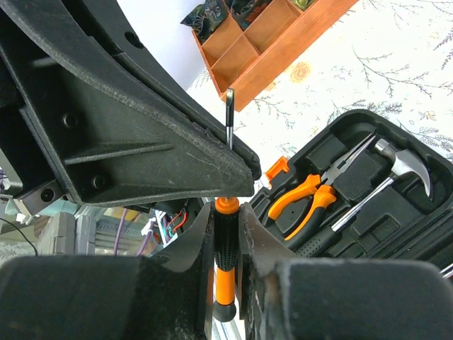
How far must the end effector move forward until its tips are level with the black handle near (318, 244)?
49 millimeters.
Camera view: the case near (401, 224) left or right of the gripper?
Right.
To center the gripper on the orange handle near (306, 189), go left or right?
Right.
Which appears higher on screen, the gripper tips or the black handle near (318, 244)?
The gripper tips.
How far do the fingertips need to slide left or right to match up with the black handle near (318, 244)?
96 millimeters right.
